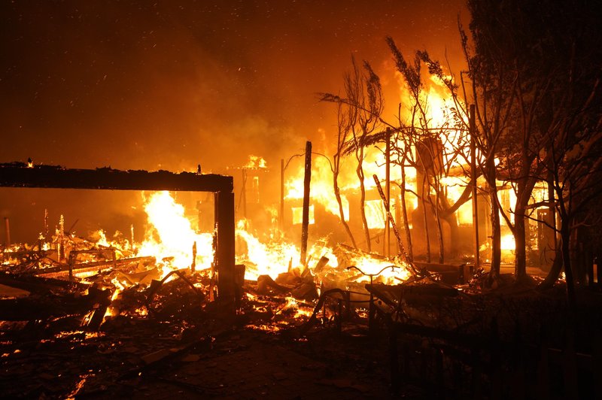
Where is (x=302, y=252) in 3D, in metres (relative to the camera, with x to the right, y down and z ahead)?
(0.05, 2.43, 16.55)

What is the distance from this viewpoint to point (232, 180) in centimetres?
1140

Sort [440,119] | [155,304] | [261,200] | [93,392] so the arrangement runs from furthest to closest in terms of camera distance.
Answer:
1. [261,200]
2. [440,119]
3. [155,304]
4. [93,392]

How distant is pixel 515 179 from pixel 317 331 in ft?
23.3

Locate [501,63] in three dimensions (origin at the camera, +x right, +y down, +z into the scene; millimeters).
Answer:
(6867, -4677, 12219)

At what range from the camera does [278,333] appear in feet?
30.1

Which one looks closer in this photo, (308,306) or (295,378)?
(295,378)

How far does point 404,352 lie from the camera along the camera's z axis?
18.0 feet

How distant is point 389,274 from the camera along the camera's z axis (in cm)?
1335

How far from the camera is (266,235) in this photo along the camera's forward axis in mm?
37094

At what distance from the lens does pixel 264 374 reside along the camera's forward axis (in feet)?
22.4

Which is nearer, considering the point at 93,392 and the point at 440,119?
the point at 93,392

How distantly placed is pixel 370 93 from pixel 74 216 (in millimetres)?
36710

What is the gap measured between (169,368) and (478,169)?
15.2 metres

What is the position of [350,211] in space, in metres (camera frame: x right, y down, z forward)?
(4.55, 1.08, 32.94)

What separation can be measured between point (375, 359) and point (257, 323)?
395cm

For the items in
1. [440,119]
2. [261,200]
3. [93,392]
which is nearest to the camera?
[93,392]

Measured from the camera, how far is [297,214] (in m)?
39.7

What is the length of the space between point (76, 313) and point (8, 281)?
3767 mm

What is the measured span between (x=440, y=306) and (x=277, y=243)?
1875 centimetres

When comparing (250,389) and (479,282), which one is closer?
(250,389)

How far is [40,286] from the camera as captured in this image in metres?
11.6

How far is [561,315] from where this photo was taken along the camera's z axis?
26.3ft
